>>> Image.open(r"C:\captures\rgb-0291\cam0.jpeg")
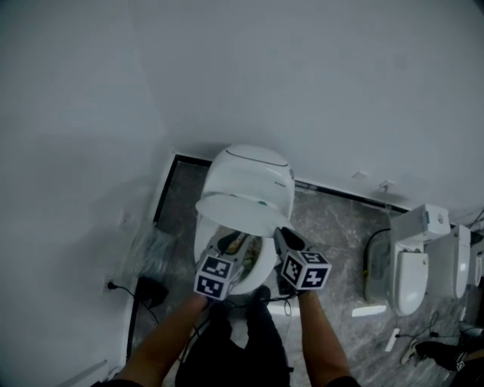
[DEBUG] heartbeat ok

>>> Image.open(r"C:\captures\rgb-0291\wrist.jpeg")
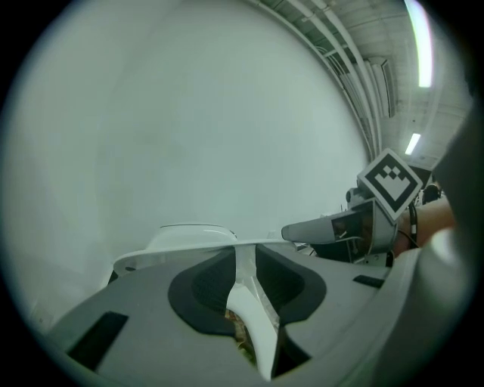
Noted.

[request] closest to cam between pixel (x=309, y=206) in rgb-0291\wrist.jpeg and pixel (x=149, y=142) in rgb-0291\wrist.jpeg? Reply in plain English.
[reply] Between pixel (x=309, y=206) in rgb-0291\wrist.jpeg and pixel (x=149, y=142) in rgb-0291\wrist.jpeg, the one closer to the camera is pixel (x=149, y=142) in rgb-0291\wrist.jpeg.
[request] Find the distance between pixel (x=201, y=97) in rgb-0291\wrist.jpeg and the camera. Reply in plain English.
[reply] The scene depth at pixel (x=201, y=97) in rgb-0291\wrist.jpeg is 45.2 centimeters.
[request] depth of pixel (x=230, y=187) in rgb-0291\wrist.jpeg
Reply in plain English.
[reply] Relative to the camera, pixel (x=230, y=187) in rgb-0291\wrist.jpeg sits at a depth of 64.9 centimeters.
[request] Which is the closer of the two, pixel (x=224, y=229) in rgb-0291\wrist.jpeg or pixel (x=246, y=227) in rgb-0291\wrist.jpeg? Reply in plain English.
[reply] Comparing pixel (x=224, y=229) in rgb-0291\wrist.jpeg with pixel (x=246, y=227) in rgb-0291\wrist.jpeg, the nearer to the camera is pixel (x=224, y=229) in rgb-0291\wrist.jpeg.
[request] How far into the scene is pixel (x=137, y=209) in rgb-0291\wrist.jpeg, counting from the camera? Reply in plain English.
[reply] As far as I can tell, pixel (x=137, y=209) in rgb-0291\wrist.jpeg is 45.3 centimeters from the camera.
